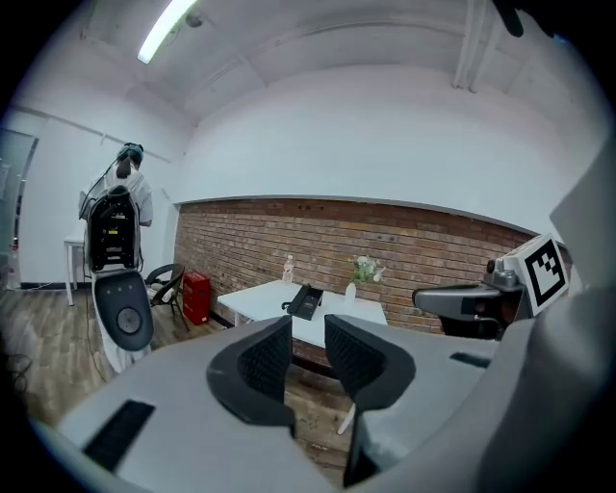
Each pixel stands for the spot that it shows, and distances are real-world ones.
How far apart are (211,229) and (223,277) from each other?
635 mm

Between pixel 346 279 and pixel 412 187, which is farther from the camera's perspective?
pixel 346 279

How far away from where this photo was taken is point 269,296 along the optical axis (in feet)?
2.66

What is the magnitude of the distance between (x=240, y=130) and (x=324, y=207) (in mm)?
1471

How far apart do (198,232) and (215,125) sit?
66.86 inches

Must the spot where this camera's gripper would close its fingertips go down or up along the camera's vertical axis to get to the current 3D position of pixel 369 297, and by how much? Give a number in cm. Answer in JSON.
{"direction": "down", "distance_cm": 31.2}

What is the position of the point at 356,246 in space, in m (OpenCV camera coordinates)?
(0.345, 0.004, 1.015)

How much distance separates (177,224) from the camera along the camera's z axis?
2028 mm

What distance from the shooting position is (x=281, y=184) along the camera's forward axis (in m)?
1.10

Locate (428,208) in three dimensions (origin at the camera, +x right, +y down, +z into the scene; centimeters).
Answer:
(79.6, -24.6, 78.9)

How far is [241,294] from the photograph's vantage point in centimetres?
75.3

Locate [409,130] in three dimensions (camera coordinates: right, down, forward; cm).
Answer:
(74.2, -84.6, 77.3)

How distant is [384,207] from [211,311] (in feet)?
7.10

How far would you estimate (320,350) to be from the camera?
41.20 inches

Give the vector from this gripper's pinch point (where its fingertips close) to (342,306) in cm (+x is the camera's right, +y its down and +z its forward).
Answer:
(19.2, 31.0, 70.4)

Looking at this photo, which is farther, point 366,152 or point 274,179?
point 274,179

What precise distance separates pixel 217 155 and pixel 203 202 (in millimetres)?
665

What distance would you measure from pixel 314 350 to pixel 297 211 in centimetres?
118.7

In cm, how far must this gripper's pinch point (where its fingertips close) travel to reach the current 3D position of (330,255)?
97.8

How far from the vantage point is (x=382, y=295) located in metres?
0.92

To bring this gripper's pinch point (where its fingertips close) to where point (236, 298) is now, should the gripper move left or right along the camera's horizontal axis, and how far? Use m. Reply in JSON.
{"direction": "left", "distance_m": 0.384}

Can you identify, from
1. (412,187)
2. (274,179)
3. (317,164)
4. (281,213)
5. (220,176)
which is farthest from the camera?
(220,176)

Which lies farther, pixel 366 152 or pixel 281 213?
pixel 281 213

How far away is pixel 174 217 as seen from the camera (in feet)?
6.52

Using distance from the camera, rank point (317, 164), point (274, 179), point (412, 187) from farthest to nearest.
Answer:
point (274, 179), point (317, 164), point (412, 187)

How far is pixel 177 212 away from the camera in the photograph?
201.0cm

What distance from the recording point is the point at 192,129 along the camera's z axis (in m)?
1.88
